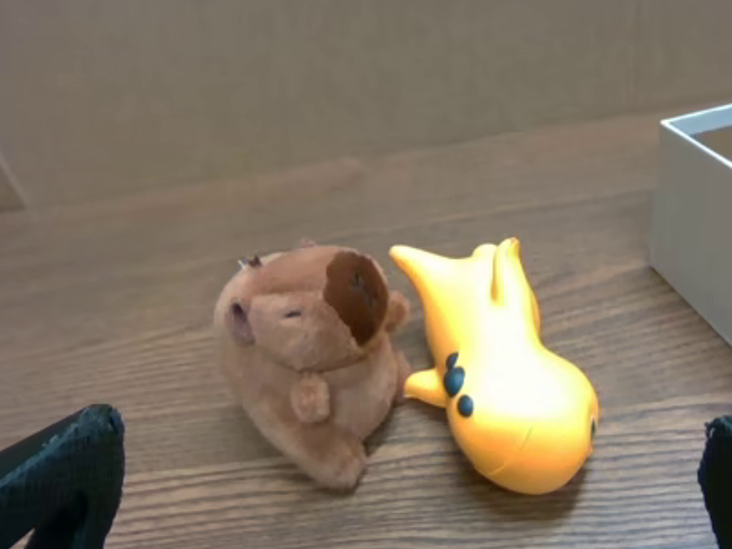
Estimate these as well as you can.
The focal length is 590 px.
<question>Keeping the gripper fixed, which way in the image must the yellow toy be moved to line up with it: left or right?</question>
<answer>left</answer>
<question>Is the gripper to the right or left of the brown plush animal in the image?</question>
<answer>right</answer>
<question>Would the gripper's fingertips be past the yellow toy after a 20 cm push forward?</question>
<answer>yes</answer>
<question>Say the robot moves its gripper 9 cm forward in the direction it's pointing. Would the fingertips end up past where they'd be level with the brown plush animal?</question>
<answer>no</answer>
